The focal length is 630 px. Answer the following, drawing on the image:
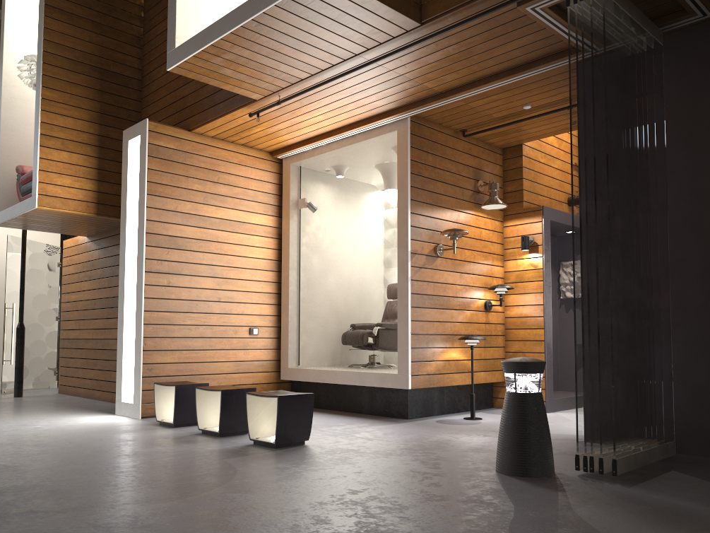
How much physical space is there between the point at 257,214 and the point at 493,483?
189 inches

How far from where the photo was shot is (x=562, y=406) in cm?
707

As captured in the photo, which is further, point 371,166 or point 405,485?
point 371,166

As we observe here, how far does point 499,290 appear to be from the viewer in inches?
271

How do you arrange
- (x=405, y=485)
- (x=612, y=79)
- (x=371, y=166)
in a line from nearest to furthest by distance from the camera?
(x=405, y=485) < (x=612, y=79) < (x=371, y=166)

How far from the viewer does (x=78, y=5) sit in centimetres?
737

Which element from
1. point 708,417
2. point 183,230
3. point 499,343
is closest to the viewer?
point 708,417

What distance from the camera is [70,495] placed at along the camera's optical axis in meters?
3.15

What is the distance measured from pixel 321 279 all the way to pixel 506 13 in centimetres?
417

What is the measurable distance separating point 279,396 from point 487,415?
2942 millimetres

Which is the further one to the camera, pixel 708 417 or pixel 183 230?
pixel 183 230

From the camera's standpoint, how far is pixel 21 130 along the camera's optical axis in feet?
26.8

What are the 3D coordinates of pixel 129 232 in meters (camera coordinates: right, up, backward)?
(-2.40, 0.36, -6.67)

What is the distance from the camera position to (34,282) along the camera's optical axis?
9.70m

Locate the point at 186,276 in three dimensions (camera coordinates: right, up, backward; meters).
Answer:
(-1.81, -0.10, -6.72)

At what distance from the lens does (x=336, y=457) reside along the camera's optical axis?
13.9ft

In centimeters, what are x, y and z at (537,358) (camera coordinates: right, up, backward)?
(204, -102, -696)

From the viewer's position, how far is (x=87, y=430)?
544 cm

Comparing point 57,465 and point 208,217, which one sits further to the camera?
point 208,217

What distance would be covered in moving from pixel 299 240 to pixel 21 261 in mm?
4122

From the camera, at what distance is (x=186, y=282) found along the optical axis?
22.0 ft

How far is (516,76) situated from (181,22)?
9.29ft

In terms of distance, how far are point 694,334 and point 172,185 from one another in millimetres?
5091
